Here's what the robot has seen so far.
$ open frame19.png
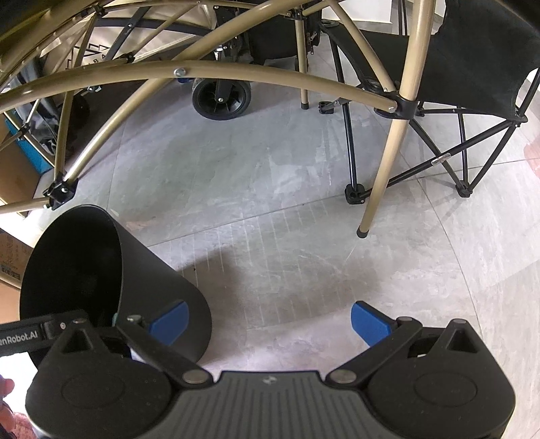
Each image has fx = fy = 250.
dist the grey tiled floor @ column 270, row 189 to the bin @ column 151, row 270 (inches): 13.9
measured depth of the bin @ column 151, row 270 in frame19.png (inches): 10.3
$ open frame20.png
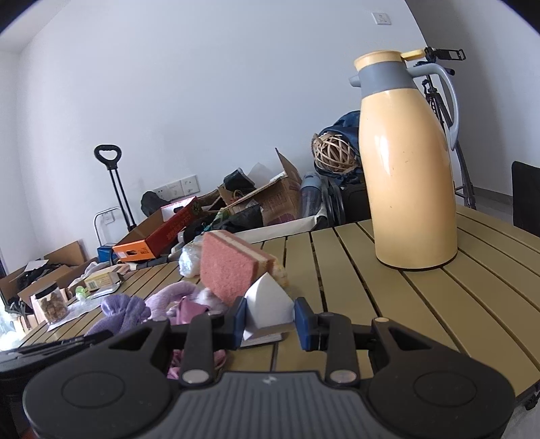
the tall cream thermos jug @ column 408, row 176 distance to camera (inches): 11.0
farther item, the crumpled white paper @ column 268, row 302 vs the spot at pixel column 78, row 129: spot at pixel column 78, row 129
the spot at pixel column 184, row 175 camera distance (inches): 47.3
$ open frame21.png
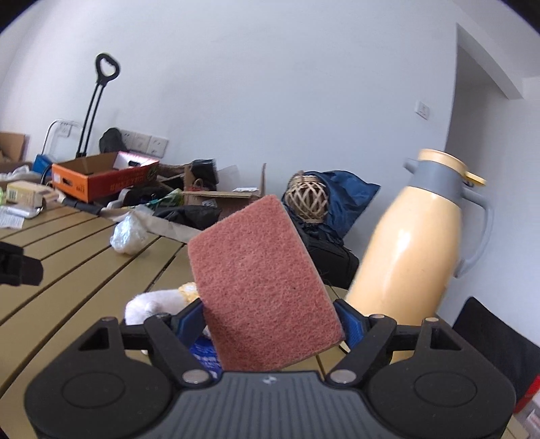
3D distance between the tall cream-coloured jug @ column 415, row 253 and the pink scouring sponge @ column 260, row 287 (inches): 9.6
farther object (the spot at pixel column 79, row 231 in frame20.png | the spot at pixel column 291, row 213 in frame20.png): spot at pixel column 79, row 231 in frame20.png
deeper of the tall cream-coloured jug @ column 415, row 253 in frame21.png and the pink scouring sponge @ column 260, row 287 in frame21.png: tall cream-coloured jug
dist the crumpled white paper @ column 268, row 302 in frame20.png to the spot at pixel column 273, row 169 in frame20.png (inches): 43.0
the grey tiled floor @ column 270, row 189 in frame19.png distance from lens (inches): 21.7
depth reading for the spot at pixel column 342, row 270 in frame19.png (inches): 18.2
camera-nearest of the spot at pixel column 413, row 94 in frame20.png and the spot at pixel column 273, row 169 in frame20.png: spot at pixel column 413, row 94 in frame20.png
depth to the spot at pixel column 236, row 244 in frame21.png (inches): 5.2
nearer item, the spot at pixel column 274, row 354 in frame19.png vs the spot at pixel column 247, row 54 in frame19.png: spot at pixel column 274, row 354 in frame19.png
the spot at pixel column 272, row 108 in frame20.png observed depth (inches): 42.3
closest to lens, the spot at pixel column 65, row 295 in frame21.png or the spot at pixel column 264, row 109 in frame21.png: spot at pixel column 65, row 295 in frame21.png
